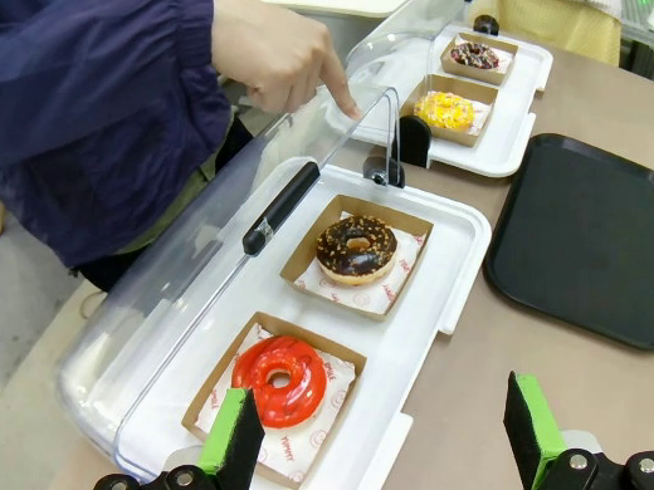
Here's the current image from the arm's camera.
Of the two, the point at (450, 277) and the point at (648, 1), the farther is the point at (648, 1).
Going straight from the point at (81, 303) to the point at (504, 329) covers 163 centimeters.
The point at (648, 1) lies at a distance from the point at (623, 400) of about 218 centimeters.
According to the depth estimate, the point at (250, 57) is 32 centimeters from the camera.
